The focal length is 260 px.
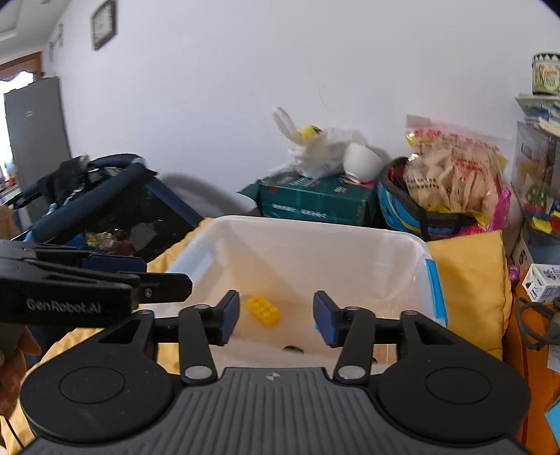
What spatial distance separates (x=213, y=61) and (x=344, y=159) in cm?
53.5

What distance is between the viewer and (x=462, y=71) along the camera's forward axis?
38.3 cm

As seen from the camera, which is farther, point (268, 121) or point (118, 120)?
point (118, 120)

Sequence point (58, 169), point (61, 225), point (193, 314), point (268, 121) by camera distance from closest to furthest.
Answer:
point (193, 314) → point (61, 225) → point (268, 121) → point (58, 169)

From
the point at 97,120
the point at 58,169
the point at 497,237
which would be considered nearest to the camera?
the point at 497,237

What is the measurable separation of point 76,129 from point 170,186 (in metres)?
1.23

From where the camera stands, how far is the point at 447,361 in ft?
0.17

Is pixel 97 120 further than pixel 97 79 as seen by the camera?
Yes

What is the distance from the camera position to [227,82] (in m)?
0.70

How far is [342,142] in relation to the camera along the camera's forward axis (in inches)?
21.62

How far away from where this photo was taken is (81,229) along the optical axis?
0.45 meters

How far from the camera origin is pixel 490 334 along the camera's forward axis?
25.2cm

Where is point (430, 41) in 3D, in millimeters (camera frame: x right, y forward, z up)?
(343, 384, 435)

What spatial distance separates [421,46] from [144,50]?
39.72 inches

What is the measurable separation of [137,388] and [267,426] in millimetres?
30

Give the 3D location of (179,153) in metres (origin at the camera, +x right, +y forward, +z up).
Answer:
(-0.400, 0.970, 0.335)

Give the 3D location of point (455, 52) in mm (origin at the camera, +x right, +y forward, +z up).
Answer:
(395, 366, 406)

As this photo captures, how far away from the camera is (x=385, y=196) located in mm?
484

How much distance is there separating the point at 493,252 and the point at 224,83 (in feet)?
2.69

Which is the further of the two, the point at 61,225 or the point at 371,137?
the point at 371,137

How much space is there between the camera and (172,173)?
1057mm

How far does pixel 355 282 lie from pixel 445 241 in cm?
18.6

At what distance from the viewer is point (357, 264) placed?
310 mm
